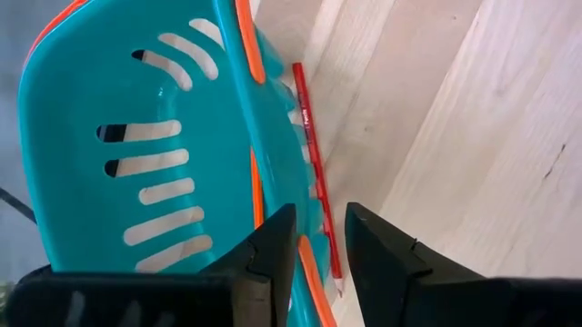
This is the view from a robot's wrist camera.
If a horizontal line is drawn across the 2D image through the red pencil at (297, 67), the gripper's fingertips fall below it.
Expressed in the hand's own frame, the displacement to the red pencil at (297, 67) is 0.8 cm left, 5.0 cm up and 12.6 cm forward.
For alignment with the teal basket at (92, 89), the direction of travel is left.
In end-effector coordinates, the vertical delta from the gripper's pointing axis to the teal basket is 3.7 cm up.
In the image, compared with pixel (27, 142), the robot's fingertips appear lower.
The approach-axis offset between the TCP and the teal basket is 11.3 cm.
